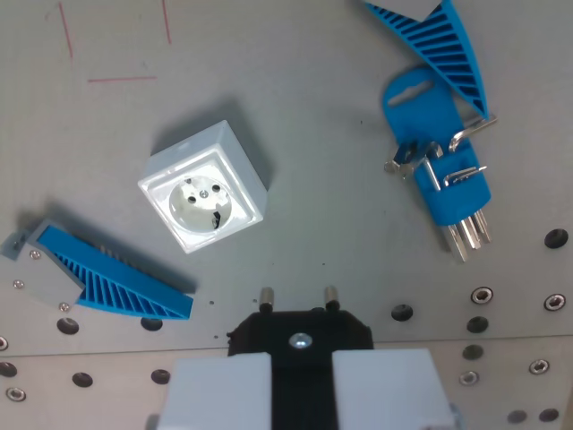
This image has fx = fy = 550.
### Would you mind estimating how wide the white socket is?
approx. 71 millimetres

